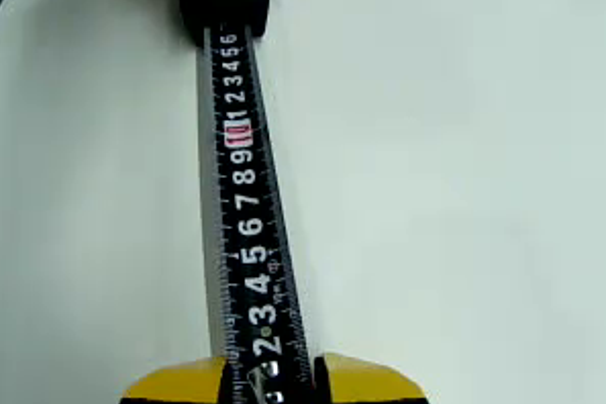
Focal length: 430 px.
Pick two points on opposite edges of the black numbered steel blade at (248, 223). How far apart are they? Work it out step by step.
True span ≈ 2.7 cm
Edge pixels: (206, 230), (283, 218)
Span in the image = sqrt((283 - 206)^2 + (230 - 218)^2) = 78 px
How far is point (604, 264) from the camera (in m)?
0.138
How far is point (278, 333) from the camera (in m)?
0.124
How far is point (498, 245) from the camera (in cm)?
14.7
